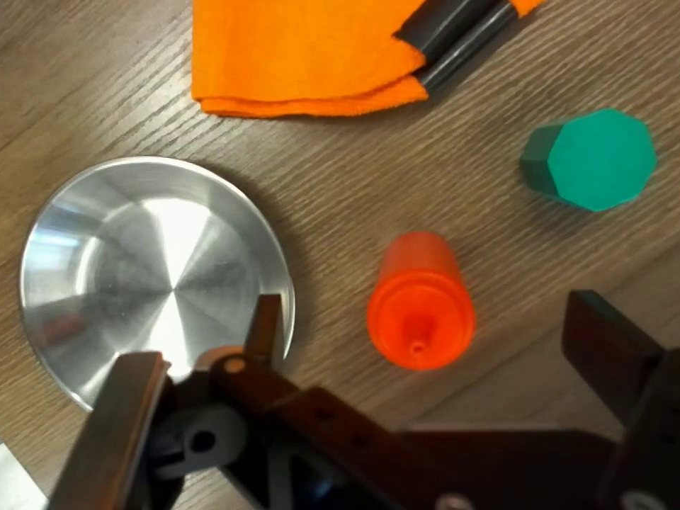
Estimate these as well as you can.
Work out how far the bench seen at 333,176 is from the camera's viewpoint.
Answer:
255 mm
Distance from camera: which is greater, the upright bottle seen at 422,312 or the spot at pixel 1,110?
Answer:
the spot at pixel 1,110
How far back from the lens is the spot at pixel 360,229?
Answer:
259 mm
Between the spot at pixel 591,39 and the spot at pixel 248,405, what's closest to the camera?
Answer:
the spot at pixel 248,405
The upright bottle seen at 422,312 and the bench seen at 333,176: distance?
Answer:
105 mm
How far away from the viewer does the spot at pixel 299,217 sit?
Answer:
261 mm
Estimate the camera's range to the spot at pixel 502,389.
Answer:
267 mm
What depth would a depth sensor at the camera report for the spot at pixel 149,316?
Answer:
275 mm
